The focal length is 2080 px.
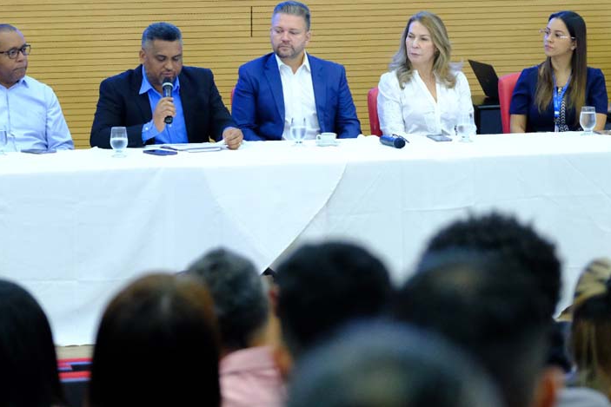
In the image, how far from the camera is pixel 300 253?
3187mm

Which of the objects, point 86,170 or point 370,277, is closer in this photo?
point 370,277

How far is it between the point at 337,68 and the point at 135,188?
8.07 ft

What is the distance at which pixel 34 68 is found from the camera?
40.8 feet

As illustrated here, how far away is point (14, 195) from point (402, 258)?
1.64m

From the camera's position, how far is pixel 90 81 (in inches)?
495

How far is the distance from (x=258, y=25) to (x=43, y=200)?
538 cm

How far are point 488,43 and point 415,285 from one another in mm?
11413

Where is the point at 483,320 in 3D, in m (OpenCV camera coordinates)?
(0.17, 0.11, 1.97)

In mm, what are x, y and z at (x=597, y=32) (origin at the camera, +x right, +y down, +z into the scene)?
(1899, -1113, 13550)

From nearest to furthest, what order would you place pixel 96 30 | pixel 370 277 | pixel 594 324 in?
pixel 370 277 → pixel 594 324 → pixel 96 30

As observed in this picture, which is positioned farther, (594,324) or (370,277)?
(594,324)

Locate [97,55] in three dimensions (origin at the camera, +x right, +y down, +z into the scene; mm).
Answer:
(-1252, -896, 12512)

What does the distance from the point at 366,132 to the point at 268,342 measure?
9.19 meters

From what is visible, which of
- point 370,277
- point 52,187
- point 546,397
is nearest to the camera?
point 546,397

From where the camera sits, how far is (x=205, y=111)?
975 cm

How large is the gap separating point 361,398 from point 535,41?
12.5 m

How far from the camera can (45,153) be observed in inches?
334

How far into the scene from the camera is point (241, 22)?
42.0 feet

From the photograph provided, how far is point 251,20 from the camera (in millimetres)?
12827

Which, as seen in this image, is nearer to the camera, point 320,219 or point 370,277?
point 370,277

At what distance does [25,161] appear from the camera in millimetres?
8012

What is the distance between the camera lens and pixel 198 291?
9.71ft
